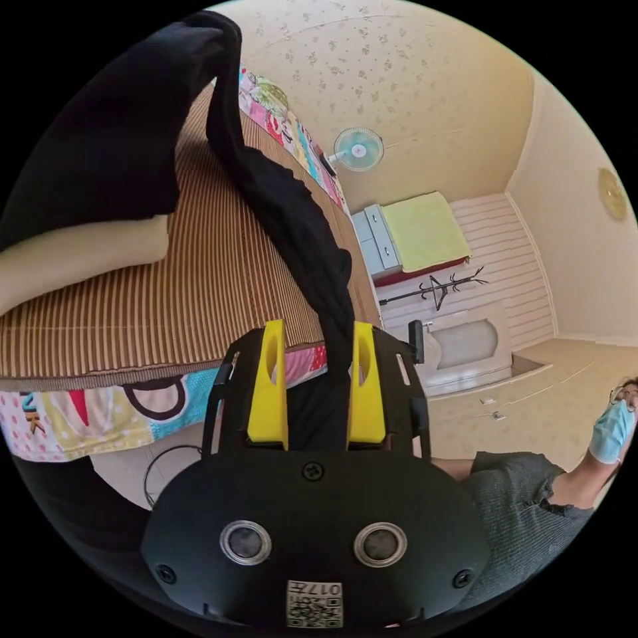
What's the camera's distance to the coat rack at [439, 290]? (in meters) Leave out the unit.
2.20
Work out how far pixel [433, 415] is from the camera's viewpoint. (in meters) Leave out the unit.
1.26
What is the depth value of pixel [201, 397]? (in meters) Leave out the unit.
0.21
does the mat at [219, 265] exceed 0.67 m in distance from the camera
No
